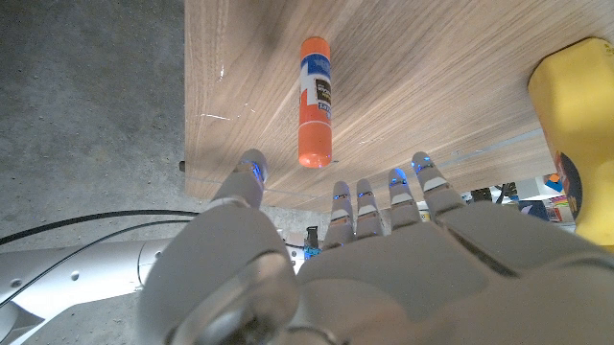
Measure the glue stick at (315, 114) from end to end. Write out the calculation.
Actual size ≈ 10.6 cm
Edge pixels: (315, 37), (315, 167)
Size in pixels = 167 − 37 = 130 px
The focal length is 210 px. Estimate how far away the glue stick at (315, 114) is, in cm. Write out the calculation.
Depth = focal length × actual size ÷ size in pixels = 210 × 10.6 ÷ 130 = 17.1 cm
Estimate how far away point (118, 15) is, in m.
0.75
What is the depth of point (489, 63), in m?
0.21
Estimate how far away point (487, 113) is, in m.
0.28
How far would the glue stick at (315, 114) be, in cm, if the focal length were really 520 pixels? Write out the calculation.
Depth = focal length × actual size ÷ size in pixels = 520 × 10.6 ÷ 130 = 42.4 cm
